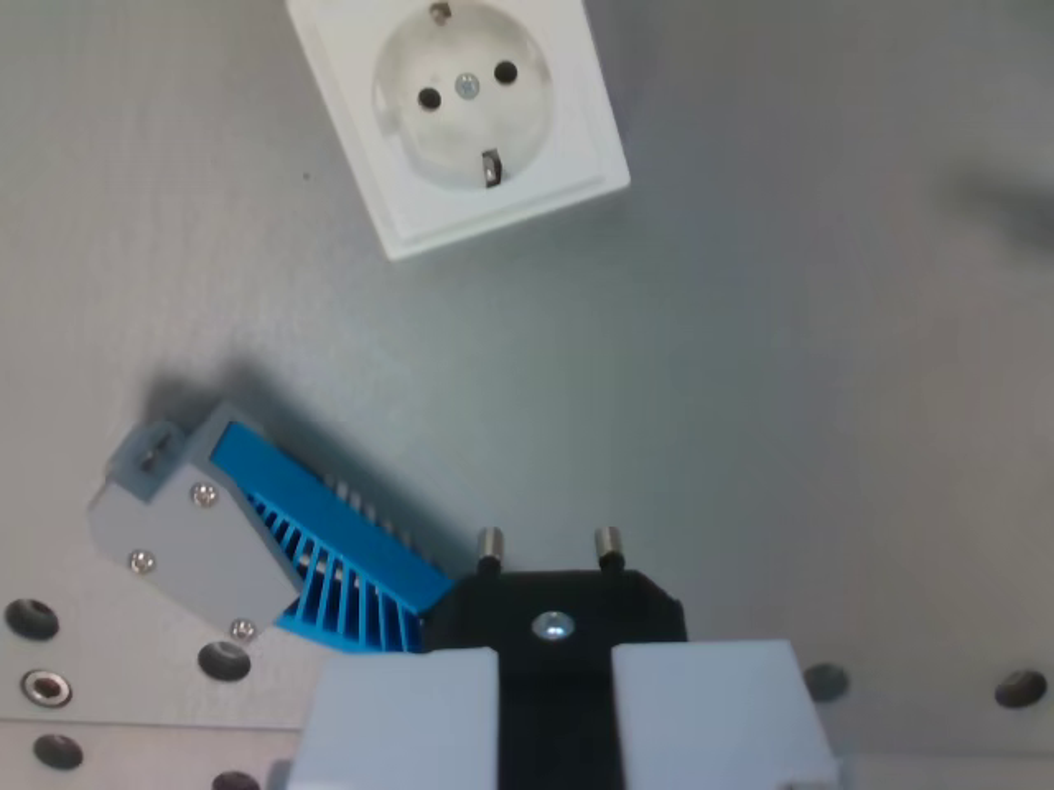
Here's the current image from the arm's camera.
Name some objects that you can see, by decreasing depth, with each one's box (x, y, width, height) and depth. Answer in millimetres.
blue and gray connector: [89, 405, 362, 247], 280 mm
white power socket: [288, 0, 341, 260], 238 mm

